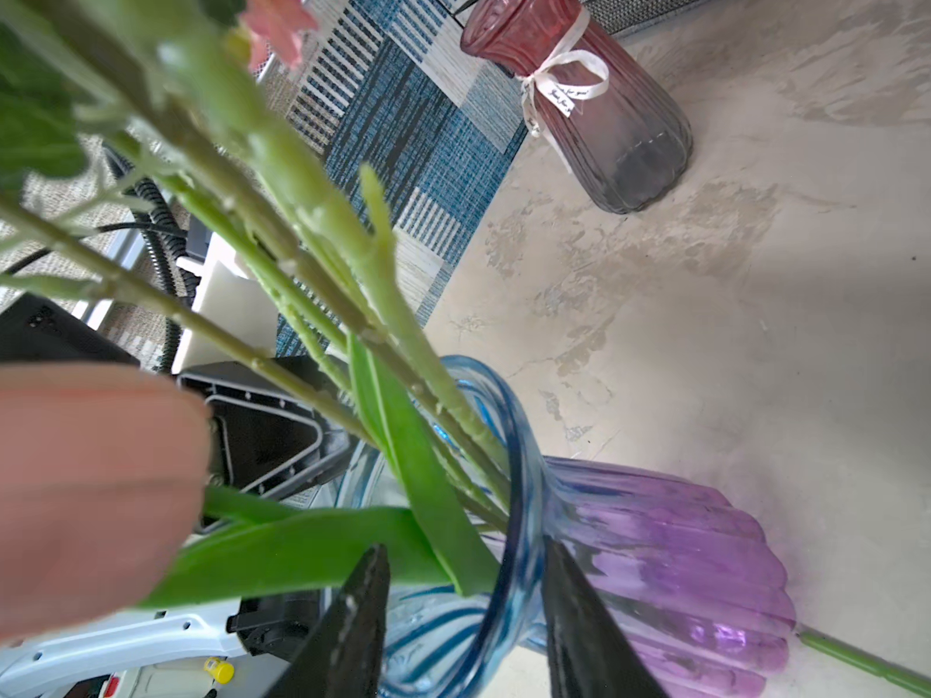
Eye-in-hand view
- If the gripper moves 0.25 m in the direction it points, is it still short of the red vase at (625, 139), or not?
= yes
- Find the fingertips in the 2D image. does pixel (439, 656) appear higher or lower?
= lower
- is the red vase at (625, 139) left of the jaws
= no
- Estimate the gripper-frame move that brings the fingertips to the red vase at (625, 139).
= right by 0.142 m, then up by 0.082 m, then forward by 0.314 m
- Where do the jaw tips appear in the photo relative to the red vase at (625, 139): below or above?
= below
